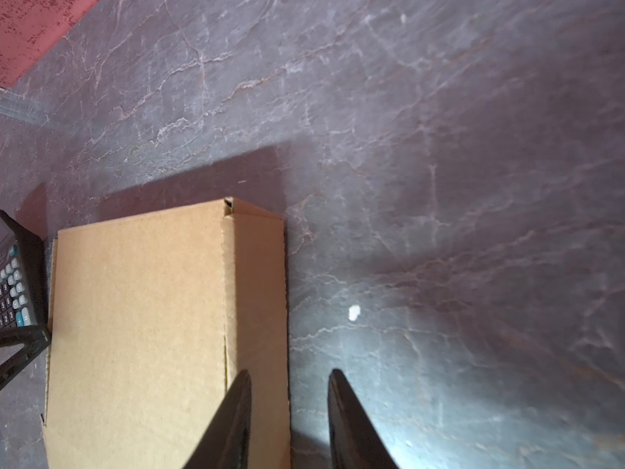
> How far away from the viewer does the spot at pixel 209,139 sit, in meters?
It's about 0.184 m away.
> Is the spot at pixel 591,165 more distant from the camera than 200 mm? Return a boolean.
False
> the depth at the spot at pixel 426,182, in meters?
Looks like 0.123 m.
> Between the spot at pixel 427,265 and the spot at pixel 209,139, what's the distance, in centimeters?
Looks like 15.5 cm.
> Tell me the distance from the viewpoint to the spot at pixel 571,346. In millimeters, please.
It's about 101 mm away.
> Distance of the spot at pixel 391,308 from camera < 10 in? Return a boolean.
True
